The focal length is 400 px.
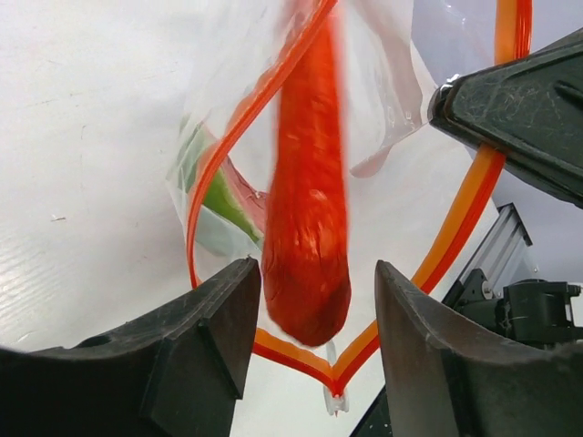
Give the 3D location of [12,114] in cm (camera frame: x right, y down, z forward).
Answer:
(-19.1, -7.2, 28.9)

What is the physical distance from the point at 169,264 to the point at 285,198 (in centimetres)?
22.0

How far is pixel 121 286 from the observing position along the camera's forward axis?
0.985 ft

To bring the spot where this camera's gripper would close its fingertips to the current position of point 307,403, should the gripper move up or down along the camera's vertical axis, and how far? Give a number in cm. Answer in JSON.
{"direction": "down", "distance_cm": 15.4}

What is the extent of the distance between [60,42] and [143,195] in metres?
0.132

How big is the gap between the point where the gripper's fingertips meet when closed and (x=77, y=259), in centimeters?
21.1

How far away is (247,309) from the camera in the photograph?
0.132 meters

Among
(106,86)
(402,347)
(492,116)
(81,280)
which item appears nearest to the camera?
(402,347)

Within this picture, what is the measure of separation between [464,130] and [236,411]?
293 mm

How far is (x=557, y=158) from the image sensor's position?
0.116 meters

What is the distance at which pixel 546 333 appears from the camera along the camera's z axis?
41.2 cm

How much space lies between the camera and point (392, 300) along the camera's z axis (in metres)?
0.104

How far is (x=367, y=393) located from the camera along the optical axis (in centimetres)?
40.8

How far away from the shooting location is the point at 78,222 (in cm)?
29.5

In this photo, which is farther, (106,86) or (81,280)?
(106,86)

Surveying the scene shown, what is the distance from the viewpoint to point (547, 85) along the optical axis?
114mm

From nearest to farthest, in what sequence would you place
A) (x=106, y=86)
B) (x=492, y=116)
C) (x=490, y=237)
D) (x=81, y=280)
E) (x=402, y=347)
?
(x=402, y=347) → (x=492, y=116) → (x=81, y=280) → (x=106, y=86) → (x=490, y=237)

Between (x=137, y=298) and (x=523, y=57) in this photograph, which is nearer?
(x=523, y=57)

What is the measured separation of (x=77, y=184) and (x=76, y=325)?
0.330 feet

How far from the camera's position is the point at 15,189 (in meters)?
0.279

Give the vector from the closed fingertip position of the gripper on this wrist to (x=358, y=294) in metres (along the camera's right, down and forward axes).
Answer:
(0.066, 0.067, 0.286)

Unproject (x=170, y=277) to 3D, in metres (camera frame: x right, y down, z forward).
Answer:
(-0.095, 0.047, 0.323)

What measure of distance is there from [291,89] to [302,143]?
0.75 inches

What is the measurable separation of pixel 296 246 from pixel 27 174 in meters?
0.241

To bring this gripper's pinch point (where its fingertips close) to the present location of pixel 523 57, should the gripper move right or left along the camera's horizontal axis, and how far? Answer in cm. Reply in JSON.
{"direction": "right", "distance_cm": 6.2}

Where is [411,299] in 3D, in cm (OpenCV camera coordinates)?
(3.0, 2.1, 9.7)

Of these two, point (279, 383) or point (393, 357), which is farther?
point (279, 383)
